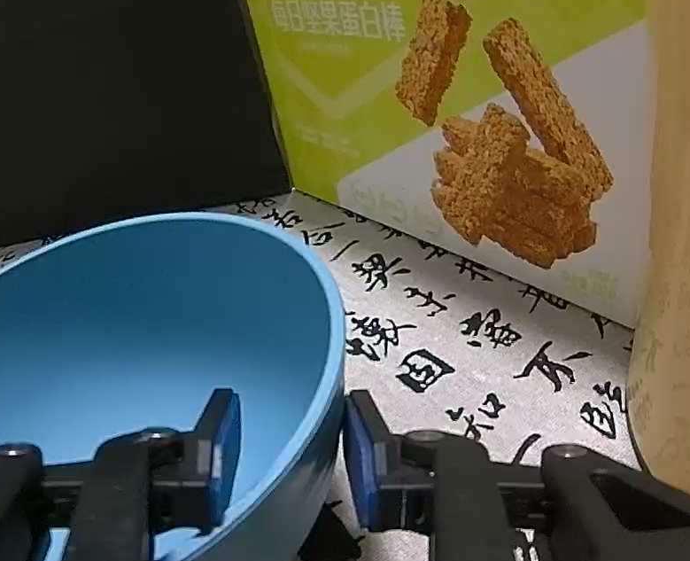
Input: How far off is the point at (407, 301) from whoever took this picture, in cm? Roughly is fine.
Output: Its depth is about 28 cm.
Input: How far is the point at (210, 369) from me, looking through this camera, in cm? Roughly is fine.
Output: About 20 cm.
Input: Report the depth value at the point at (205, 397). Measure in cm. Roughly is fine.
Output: The camera is 20 cm from the point at (205, 397).
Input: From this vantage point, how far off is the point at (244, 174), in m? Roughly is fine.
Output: That's 0.38 m.
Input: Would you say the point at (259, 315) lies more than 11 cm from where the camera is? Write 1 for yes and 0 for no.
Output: 1
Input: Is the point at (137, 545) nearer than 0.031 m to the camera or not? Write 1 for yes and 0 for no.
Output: 0
